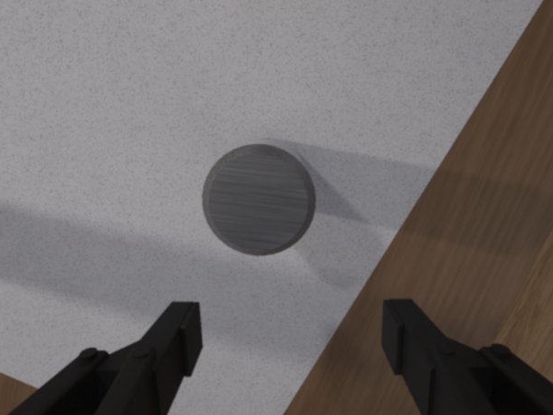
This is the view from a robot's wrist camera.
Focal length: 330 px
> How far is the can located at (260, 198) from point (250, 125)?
Approx. 5.5 in.
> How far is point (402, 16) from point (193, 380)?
Approx. 14.5 in.
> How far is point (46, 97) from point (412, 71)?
Approx. 11.6 in.
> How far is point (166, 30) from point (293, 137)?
Approx. 5.1 in.
